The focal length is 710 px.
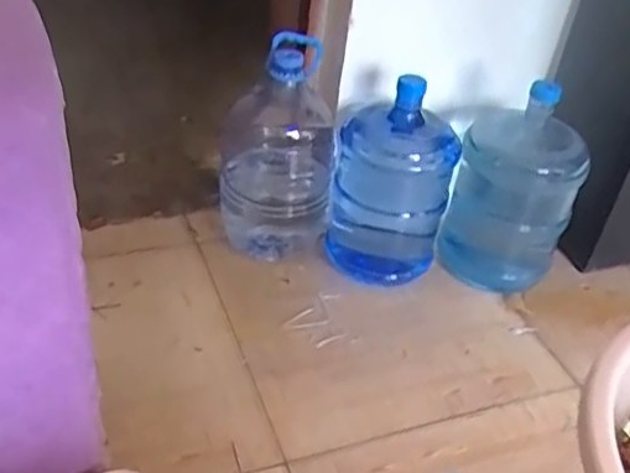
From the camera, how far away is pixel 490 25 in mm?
1591

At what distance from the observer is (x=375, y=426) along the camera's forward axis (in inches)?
48.49

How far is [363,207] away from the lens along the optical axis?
57.58 inches

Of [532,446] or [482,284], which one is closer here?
[532,446]

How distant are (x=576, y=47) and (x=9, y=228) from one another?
1375 mm

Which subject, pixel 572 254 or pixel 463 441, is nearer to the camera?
pixel 463 441

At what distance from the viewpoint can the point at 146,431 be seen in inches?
45.51

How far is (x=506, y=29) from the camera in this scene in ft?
5.273

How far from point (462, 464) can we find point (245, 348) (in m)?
0.436

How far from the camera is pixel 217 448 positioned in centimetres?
116.1

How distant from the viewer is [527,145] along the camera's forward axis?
1.498 metres

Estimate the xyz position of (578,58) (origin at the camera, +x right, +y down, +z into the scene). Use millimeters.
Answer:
(562, -379, 1528)

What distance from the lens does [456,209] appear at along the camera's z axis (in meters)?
1.591

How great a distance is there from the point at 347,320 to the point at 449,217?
0.357m

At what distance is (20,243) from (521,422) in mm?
998

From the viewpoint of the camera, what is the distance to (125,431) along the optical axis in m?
1.144

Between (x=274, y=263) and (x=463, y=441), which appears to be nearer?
(x=463, y=441)

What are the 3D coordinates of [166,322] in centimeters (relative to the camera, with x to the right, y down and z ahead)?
(-28.2, 16.4, 135.3)

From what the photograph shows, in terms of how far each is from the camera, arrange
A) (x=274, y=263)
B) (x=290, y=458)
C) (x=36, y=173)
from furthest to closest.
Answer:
(x=274, y=263) → (x=290, y=458) → (x=36, y=173)

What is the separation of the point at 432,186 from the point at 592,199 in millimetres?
400

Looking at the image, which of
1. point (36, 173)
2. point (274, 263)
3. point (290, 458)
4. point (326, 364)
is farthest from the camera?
point (274, 263)

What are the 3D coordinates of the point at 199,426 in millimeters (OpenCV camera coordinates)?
(-192, 318, 1190)

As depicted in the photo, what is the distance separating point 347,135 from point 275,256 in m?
0.307
